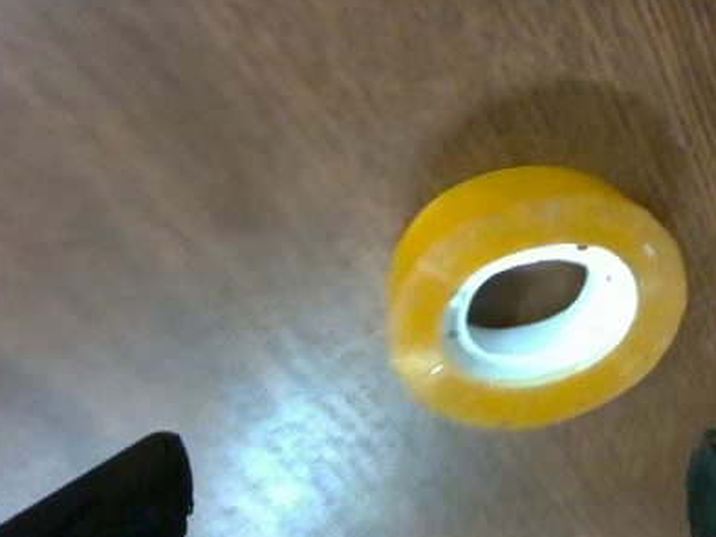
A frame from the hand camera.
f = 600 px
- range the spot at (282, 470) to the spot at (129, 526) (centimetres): 6.9
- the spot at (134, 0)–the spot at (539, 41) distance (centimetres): 7.3
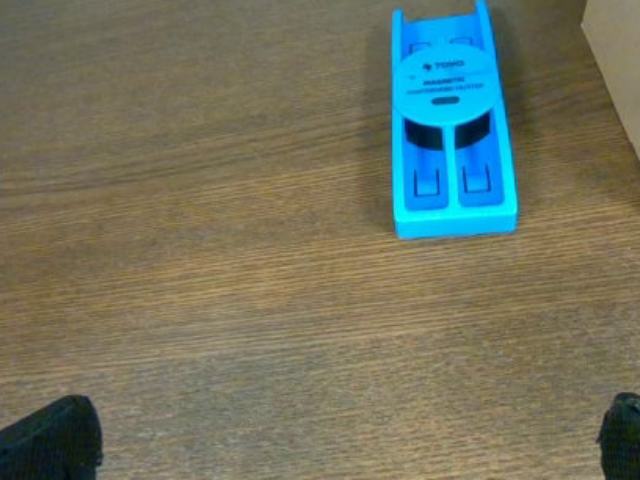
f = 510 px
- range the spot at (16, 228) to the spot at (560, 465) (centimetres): 29.0
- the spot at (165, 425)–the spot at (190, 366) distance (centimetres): 2.6
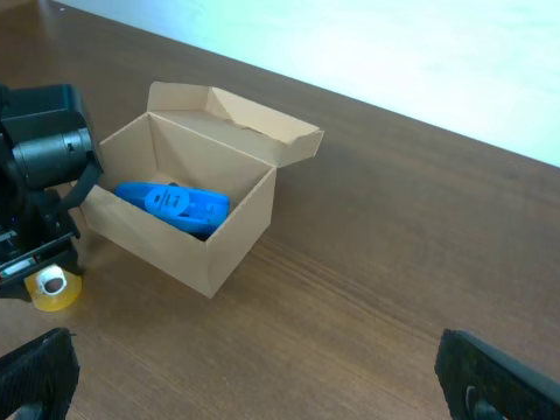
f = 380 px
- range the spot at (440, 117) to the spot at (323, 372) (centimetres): 51.1
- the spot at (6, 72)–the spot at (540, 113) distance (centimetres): 94.5
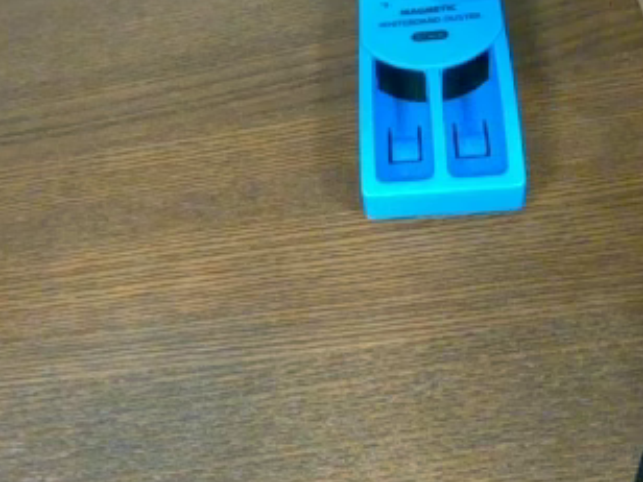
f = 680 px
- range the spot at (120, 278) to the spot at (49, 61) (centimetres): 12.2
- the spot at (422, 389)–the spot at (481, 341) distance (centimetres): 2.3
